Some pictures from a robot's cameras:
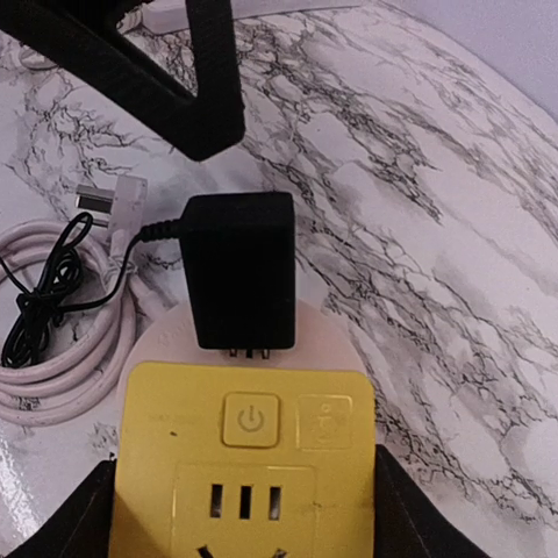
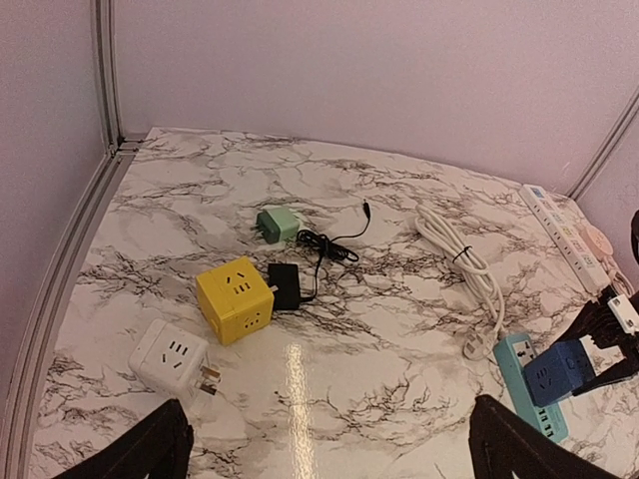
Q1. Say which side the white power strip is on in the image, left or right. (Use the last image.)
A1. right

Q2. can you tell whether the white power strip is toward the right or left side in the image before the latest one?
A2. left

